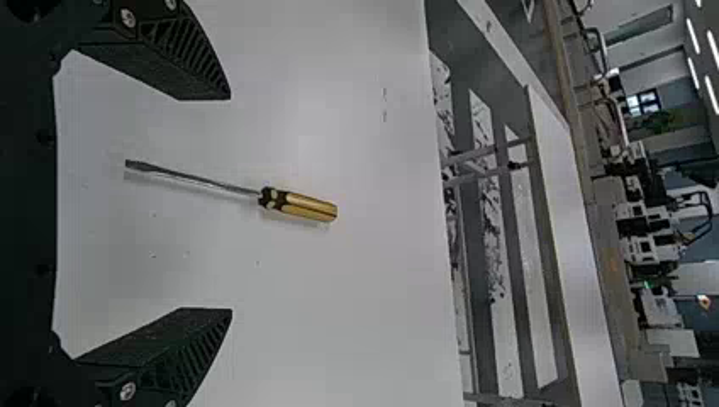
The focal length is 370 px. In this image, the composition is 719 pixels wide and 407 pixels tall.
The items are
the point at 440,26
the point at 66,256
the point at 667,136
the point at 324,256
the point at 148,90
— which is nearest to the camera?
the point at 66,256

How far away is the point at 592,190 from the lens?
5.954 m

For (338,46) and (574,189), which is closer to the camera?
(338,46)

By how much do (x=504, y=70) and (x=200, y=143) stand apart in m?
4.135

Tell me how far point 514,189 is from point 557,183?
2189 mm

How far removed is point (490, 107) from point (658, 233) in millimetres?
7254

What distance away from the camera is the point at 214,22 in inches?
12.57

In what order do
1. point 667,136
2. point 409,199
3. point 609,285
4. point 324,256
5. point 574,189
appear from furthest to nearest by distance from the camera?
point 667,136
point 609,285
point 574,189
point 409,199
point 324,256

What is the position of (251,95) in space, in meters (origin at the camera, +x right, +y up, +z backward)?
(-0.103, 0.096, -0.333)

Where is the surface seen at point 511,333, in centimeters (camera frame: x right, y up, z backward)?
(103.3, -93.0, -259.4)

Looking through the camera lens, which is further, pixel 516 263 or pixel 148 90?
pixel 516 263

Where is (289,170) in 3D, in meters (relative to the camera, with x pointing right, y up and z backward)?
(-0.072, 0.030, -0.347)

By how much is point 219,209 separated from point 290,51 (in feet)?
0.635

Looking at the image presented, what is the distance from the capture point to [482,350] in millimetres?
2207

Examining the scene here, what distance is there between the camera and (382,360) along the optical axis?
392mm

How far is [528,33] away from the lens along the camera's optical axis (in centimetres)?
525.5

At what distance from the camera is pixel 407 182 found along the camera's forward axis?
1.644ft

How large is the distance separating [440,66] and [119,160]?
2628mm

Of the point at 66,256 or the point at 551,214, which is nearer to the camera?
the point at 66,256

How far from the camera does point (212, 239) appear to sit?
27.6 centimetres

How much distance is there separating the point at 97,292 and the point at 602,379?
1414 mm

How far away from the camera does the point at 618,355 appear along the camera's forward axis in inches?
212.63

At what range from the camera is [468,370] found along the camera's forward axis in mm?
1707
